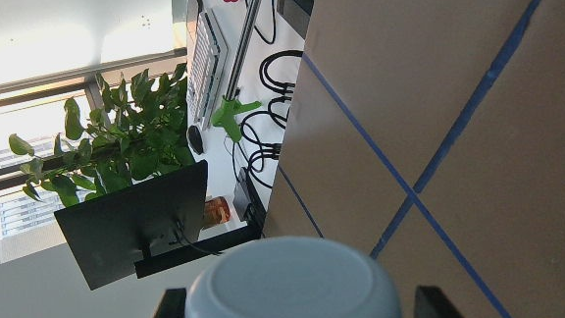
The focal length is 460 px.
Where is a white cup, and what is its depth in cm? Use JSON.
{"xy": [287, 306], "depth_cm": 12.4}
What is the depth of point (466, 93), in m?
0.376
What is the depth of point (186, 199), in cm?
104.9
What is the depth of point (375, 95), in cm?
48.7
